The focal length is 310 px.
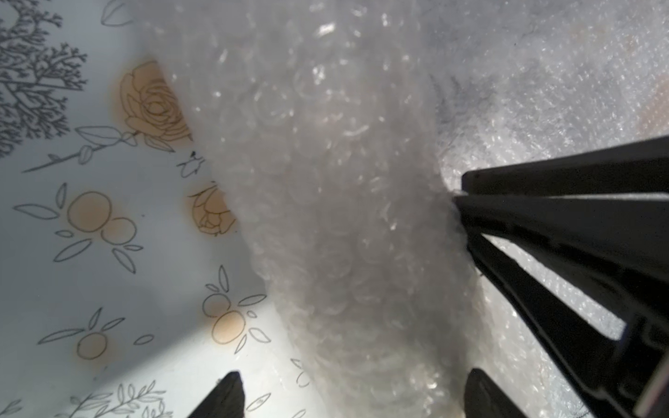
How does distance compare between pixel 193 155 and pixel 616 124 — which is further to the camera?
pixel 616 124

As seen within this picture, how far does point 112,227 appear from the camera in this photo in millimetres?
110

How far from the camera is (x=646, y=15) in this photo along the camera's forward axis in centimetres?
25.4

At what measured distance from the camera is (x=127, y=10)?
10.9 centimetres

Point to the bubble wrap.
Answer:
[334, 218]

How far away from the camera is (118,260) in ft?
0.37

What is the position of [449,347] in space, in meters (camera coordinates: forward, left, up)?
(0.099, -0.037, -0.041)

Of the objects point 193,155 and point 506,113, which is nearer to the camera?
point 193,155

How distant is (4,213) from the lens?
10.0 cm

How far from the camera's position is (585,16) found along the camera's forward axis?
0.22 meters

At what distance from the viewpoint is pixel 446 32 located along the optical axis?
0.544ft

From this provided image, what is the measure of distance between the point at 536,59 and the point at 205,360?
24.4 cm

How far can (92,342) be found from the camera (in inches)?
4.31

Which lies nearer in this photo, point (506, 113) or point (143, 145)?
point (143, 145)

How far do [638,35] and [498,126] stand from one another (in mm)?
192

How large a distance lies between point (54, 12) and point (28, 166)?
46 millimetres

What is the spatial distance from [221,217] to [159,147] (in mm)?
31

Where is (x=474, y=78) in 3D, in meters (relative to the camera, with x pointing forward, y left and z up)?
(0.175, -0.081, 0.070)
